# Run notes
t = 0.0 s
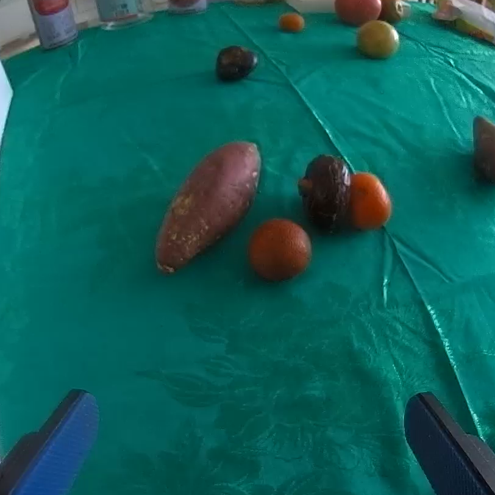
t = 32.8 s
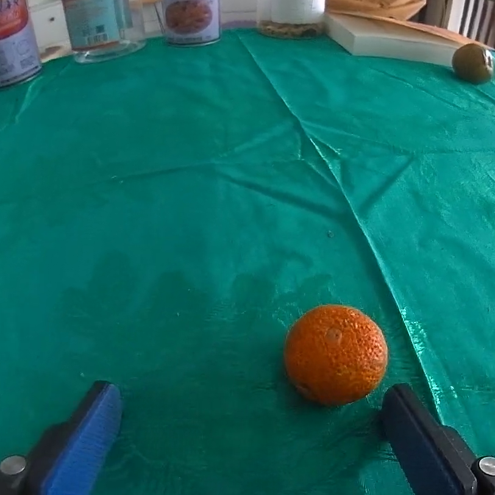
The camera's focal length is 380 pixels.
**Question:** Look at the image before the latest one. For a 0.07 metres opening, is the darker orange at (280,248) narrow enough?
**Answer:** yes

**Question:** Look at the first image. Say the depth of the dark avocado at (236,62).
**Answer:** 0.304 metres

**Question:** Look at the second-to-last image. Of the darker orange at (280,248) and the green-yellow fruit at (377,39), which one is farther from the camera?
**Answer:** the green-yellow fruit

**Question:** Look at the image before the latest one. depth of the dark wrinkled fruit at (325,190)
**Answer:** 0.193 metres

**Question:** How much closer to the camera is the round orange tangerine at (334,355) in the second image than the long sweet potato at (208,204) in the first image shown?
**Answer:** 0.086 metres

